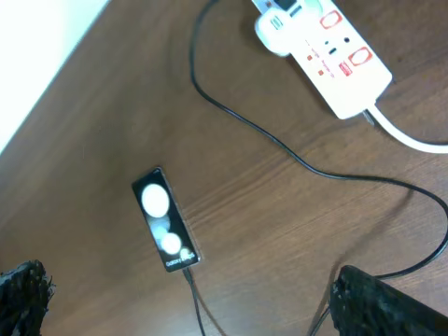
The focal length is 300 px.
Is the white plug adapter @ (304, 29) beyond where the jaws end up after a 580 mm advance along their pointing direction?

Nope

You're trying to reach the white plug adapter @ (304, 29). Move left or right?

Hmm, right.

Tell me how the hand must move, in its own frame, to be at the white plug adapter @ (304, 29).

It's 124 mm to the right, 72 mm up and 303 mm forward in the gripper's frame.

